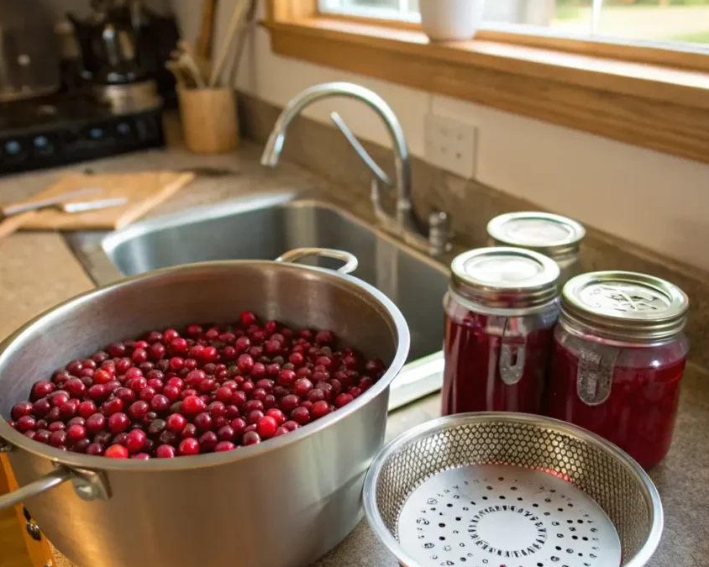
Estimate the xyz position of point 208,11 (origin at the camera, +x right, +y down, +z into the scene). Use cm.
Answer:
(-38, -71, 192)

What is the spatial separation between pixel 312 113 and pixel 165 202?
0.40m

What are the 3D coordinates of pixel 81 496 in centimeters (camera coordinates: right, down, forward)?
(-20, 16, 53)

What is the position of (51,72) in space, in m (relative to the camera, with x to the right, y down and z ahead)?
(-0.90, -0.63, 2.17)

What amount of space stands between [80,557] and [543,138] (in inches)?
32.0

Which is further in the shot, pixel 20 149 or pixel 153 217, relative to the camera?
pixel 20 149

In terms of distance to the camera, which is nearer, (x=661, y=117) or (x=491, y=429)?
(x=491, y=429)

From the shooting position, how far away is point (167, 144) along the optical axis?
1.94 meters

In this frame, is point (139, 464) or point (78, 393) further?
point (78, 393)

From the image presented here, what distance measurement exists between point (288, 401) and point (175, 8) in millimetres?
1850

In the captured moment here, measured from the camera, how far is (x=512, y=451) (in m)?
0.73

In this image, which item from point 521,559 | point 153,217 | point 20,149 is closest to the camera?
point 521,559

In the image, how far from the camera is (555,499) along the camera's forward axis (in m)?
0.68

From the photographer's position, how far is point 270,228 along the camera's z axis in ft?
5.02

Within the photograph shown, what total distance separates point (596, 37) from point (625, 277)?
0.48 metres

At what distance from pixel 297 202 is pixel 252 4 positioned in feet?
1.85

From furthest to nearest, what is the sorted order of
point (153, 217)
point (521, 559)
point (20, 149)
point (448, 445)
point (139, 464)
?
point (20, 149)
point (153, 217)
point (448, 445)
point (521, 559)
point (139, 464)

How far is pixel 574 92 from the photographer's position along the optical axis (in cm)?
96

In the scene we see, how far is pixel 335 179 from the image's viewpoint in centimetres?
161

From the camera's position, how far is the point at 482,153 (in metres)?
1.19

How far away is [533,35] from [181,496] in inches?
35.8

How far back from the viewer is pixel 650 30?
102 cm

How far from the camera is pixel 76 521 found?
0.56 m
